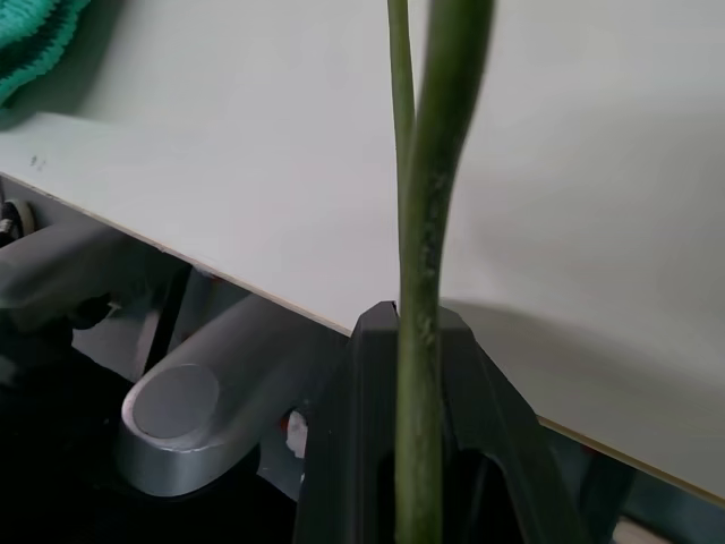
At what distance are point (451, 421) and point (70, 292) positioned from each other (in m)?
0.469

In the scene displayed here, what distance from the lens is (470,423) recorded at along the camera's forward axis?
0.061m

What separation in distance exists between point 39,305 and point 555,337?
1.478 ft

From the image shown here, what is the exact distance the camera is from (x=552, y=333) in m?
0.111

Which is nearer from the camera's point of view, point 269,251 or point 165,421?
point 269,251

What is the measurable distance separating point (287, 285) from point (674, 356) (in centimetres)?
11.0

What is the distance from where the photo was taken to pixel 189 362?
0.321m

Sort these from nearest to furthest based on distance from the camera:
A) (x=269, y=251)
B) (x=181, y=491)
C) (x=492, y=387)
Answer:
1. (x=492, y=387)
2. (x=269, y=251)
3. (x=181, y=491)

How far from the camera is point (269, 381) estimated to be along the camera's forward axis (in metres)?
0.336

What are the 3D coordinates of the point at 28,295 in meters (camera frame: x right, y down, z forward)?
(-0.296, 0.021, 0.400)

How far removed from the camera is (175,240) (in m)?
0.174

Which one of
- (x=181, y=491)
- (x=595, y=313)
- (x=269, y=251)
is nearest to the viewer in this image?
(x=595, y=313)

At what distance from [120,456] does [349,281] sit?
0.232 metres

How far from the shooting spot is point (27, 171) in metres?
0.221

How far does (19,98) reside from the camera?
0.222 m

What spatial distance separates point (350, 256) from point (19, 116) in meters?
0.201

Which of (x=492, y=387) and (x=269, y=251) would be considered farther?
(x=269, y=251)

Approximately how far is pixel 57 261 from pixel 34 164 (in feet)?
0.800

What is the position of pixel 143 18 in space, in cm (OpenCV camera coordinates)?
(-8.9, -10.5, 18.4)

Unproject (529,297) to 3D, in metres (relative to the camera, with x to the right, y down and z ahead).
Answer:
(0.043, 0.006, 0.112)

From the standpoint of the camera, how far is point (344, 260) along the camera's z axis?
14.0cm

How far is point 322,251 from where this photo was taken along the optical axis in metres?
0.144
